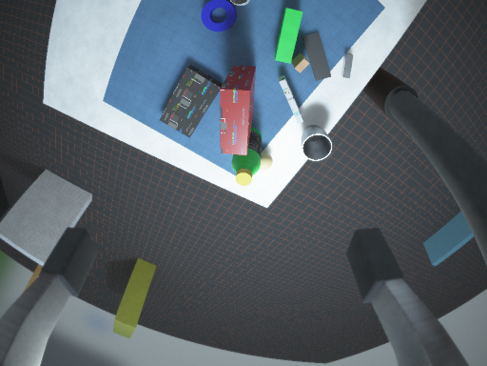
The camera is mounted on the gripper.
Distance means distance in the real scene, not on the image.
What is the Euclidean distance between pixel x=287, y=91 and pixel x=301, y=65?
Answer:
7.3 cm
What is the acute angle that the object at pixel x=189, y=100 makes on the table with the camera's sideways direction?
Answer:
56 degrees
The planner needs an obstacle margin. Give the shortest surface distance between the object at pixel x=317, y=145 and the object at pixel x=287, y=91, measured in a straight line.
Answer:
2.0 cm
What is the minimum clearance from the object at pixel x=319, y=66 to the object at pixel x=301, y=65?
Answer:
0.6 cm
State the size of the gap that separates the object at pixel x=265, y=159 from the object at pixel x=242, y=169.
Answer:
1.0 cm
